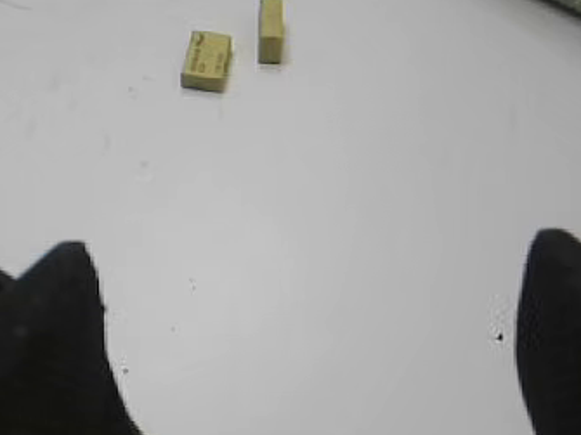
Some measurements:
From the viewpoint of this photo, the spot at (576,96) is 445 mm away.
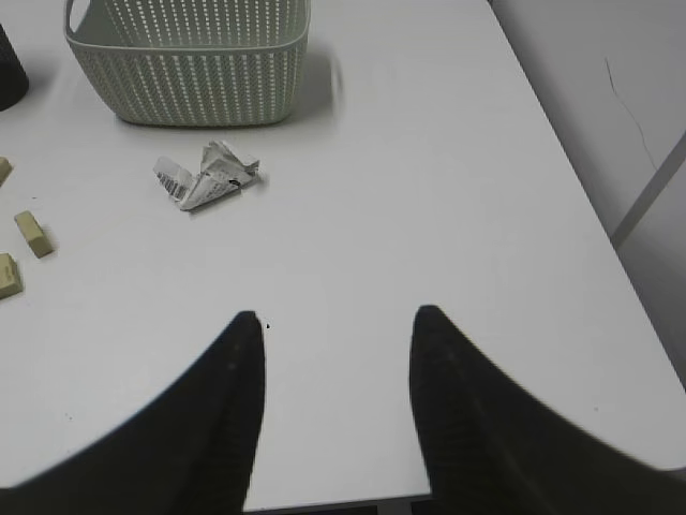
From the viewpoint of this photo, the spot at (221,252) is 411 mm away.
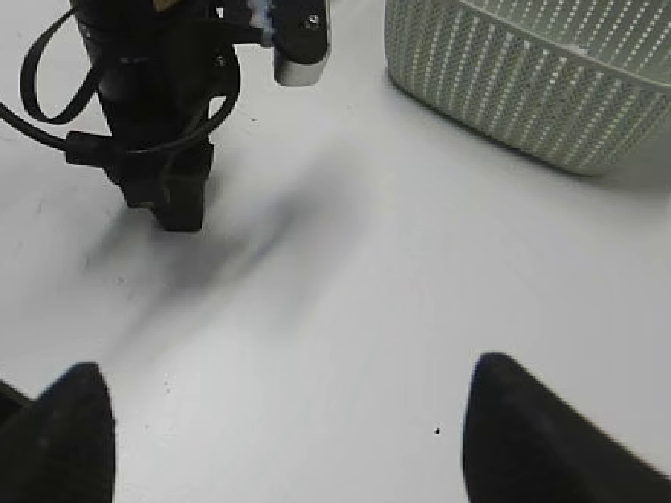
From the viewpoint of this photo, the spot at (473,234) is 448 mm away.
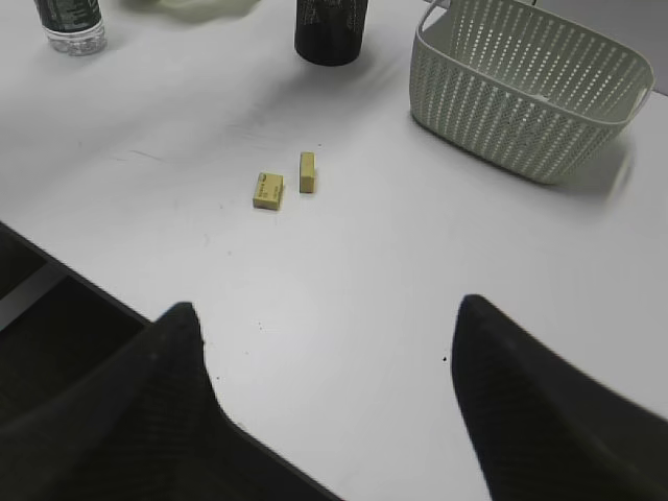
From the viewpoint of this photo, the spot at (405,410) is 335 mm away.
